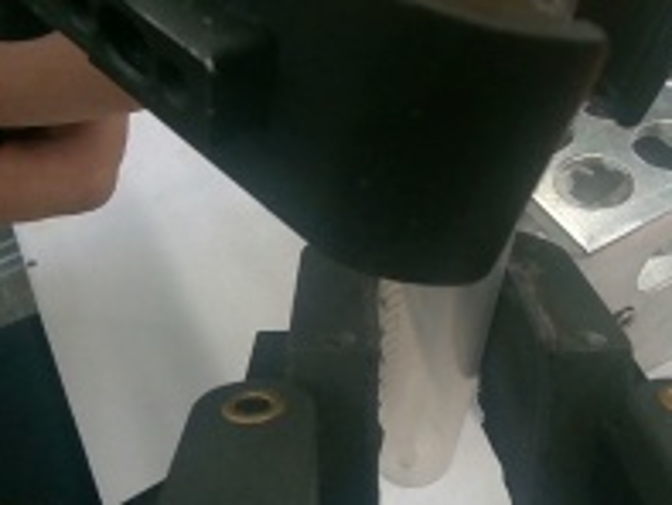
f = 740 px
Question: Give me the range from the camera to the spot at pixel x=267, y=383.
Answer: approximately 3.0 in

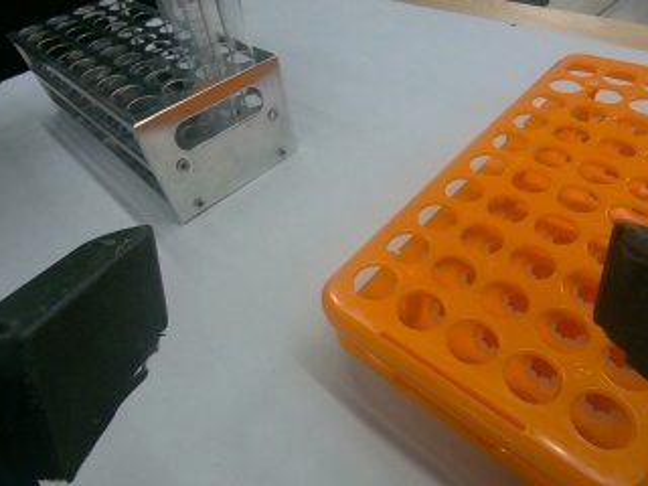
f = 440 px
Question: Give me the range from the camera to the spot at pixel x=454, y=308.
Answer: approximately 6.4 in

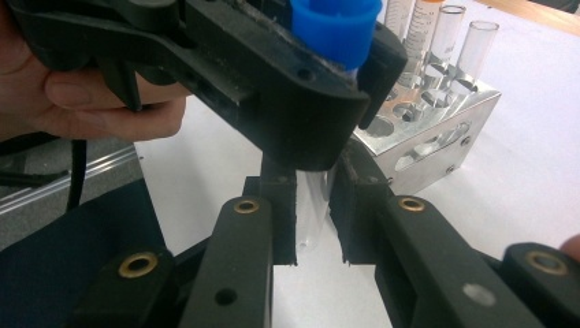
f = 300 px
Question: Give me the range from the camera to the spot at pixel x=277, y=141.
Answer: approximately 2.5 in

